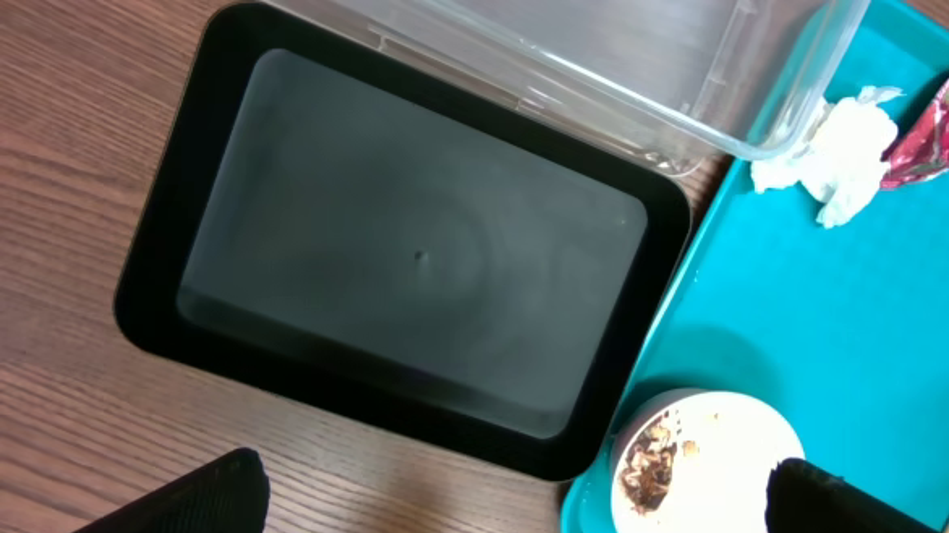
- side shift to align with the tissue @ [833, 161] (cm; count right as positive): 18.7
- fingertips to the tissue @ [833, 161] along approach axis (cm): 24.6
